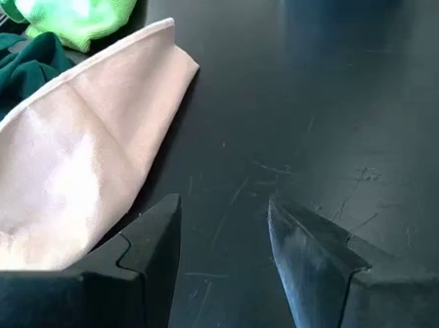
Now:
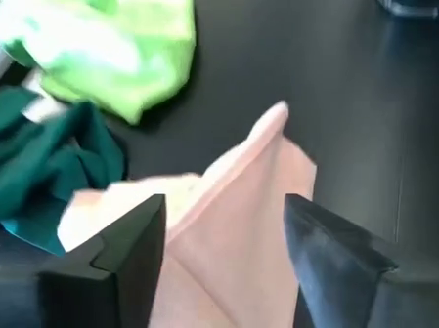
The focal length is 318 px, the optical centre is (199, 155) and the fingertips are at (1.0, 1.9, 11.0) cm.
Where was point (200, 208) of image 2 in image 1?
[90, 64]
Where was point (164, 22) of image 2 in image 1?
out of view
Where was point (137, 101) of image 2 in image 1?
[87, 34]
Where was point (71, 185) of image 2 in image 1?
[33, 89]
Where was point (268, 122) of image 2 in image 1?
[155, 24]
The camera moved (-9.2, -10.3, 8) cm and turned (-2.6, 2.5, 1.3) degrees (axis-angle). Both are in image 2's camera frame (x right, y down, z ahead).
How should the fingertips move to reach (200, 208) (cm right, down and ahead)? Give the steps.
In image 1: (90, 64)
Lens distortion: small
Without the rotation = (90, 64) rotated by (2.6, -2.5, -1.3) degrees = (70, 49)
Disparity in y = 49 - 208 = -159 px
Pixels from centre = 49 - 155 = -106 px
Depth = (focal length * move down - pixels from centre * move ahead) / disparity = (318 * (-10.3) - (-106) * 8) / (-159) = (-3275.4 - (-848)) / (-159) = -2427.4 / (-159) = 15.3 cm
Right of the camera = (x - centre x) * depth / focal length = (200 - 199) * 15.3 / 318 = 0.0 cm
Down from the camera = (y - centre y) * depth / focal length = (208 - 155) * 15.3 / 318 = 2.6 cm
Offset = (right, down, depth) - fingertips = (0.0, 2.6, 15.3) - (1.0, 1.9, 11.0) = (-1.0, 0.7, 4.3) cm
Between the fingers? no
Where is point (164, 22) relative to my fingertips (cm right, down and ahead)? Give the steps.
In image 1: out of view, so can't triangulate
Estimated depth ~ 28.7 cm
Right of the camera = (x - centre x) * depth / focal length = (164 - 199) * 28.7 / 318 = -3.2 cm
Down from the camera = (y - centre y) * depth / focal length = (22 - 155) * 28.7 / 318 = -12.0 cm
Offset = (right, down, depth) - fingertips = (-3.2, -12.0, 28.7) - (1.0, 1.9, 11.0) = (-4.2, -13.9, 17.7) cm
Between the fingers? no
